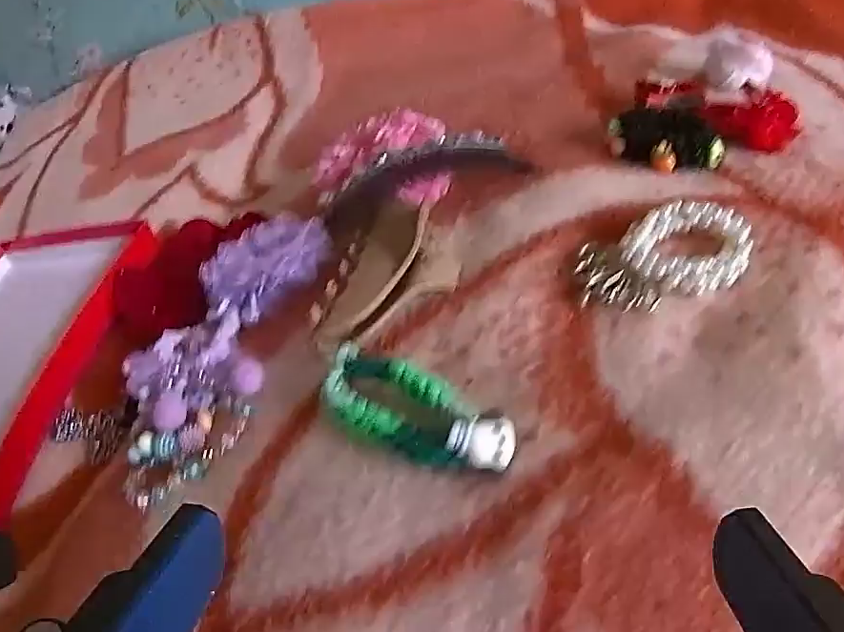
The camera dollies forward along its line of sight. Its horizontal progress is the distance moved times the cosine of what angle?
About 39°
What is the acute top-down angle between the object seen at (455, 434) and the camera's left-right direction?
About 37°
